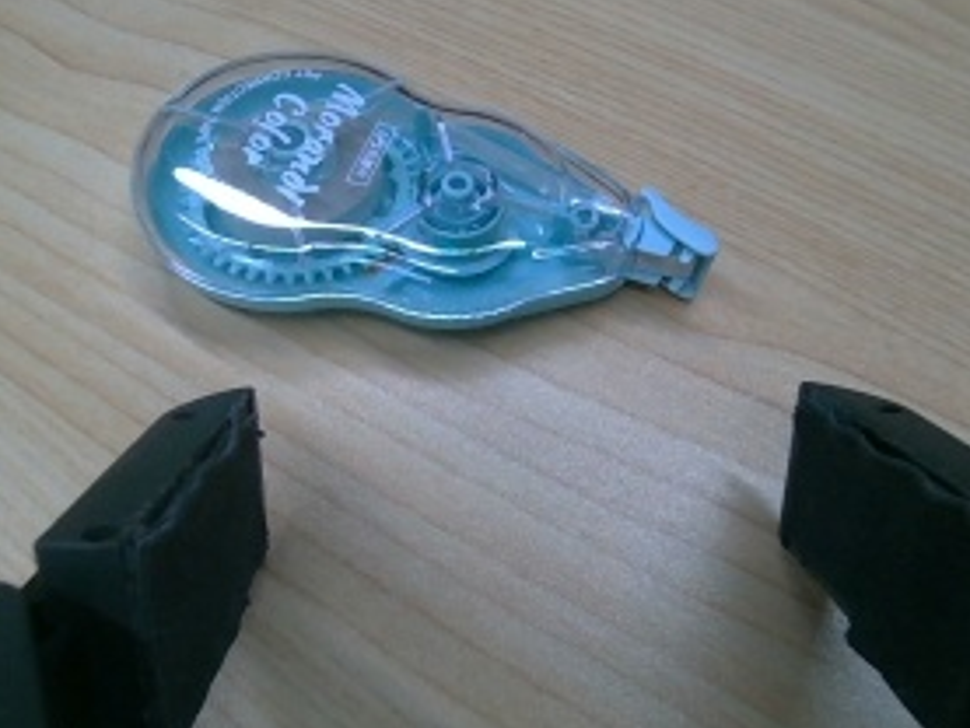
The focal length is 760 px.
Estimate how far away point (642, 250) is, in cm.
11.6
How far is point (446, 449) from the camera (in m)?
0.112
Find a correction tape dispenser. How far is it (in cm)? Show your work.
Position in the image: (337, 194)
Endpoints: (138, 167), (702, 225)
Size in pixels = √((702 - 138)² + (225 - 167)²) = 567 px
Actual size ≈ 9.1 cm
Distance = focal length · actual size / size in pixels = 760 · 9.1 / 567 = 12.2 cm
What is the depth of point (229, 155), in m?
0.122
